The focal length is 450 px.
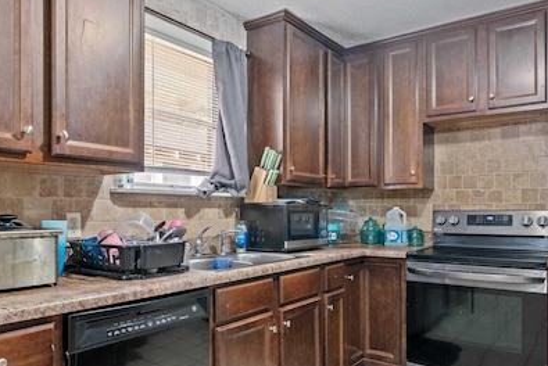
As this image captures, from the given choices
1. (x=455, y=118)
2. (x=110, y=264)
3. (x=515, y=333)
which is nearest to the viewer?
(x=110, y=264)

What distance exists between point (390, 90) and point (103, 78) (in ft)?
7.49

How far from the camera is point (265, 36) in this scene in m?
3.11

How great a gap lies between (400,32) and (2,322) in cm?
317

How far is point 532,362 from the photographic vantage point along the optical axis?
244 cm

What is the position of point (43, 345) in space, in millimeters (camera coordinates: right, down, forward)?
(-669, 474, 1259)

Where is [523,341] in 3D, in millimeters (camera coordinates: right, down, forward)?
(1378, 880, 2468)

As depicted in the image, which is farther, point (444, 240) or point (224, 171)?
point (444, 240)

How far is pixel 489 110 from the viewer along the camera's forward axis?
308cm

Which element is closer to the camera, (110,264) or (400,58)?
(110,264)

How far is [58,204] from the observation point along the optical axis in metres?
2.00

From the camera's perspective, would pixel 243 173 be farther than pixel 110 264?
Yes

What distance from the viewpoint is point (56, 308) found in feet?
4.22

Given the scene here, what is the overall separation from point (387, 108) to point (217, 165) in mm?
1467

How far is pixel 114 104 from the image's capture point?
188 cm

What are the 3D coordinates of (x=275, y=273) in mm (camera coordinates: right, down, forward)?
(6, 458, 2232)

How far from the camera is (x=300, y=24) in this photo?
3.14 m

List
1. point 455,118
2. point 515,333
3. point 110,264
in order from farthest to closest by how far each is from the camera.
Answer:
point 455,118 → point 515,333 → point 110,264

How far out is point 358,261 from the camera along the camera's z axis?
304 centimetres

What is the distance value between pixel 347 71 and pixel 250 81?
94cm

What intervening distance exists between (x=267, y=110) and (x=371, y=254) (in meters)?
1.19

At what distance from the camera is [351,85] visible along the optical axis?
144 inches

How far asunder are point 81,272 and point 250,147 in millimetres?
1545
